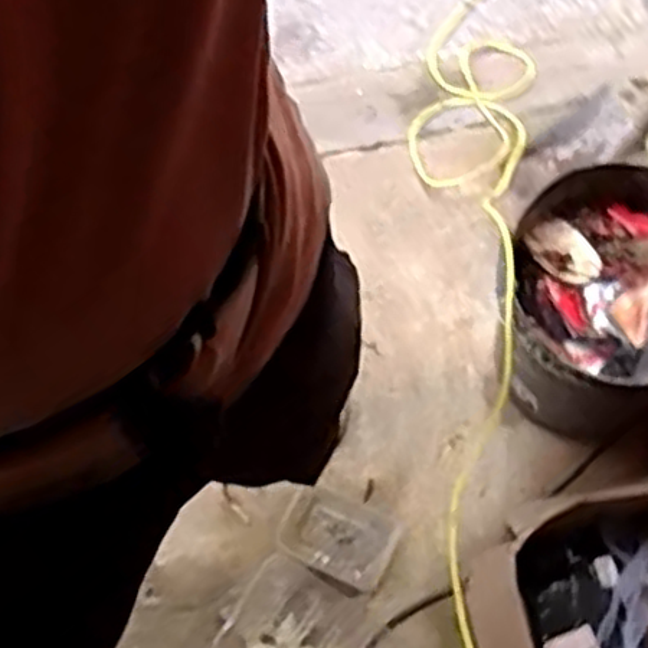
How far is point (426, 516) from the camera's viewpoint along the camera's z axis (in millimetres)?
1373

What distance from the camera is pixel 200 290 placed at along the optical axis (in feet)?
1.333

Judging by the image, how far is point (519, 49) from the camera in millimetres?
1690

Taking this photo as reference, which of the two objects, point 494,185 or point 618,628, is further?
point 494,185

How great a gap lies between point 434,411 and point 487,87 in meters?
0.611

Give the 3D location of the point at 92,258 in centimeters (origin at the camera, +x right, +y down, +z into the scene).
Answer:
(-8.5, -2.4, 35.3)

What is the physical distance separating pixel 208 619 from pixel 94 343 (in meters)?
1.078

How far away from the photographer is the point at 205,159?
1.197 ft

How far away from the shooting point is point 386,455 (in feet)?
4.664

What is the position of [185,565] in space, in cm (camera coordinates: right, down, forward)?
(-20.4, 35.7, 140.5)

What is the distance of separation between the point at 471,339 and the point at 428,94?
0.486 metres

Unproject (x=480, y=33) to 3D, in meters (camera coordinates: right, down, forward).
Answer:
(0.295, -0.549, 1.730)

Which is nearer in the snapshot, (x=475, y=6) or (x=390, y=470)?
(x=390, y=470)

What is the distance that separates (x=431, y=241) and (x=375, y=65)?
39.1 cm

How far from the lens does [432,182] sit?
1.549 metres

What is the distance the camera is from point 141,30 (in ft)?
1.008

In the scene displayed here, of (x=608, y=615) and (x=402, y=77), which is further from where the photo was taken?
(x=402, y=77)

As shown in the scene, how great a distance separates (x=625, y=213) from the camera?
122.8 cm

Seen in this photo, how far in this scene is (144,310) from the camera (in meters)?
0.387

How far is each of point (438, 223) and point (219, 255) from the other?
3.817 feet

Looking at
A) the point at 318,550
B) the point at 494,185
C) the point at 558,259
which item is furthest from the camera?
the point at 494,185

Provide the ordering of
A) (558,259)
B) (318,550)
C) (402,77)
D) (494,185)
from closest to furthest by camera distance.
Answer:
(558,259)
(318,550)
(494,185)
(402,77)

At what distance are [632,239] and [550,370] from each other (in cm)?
23.1
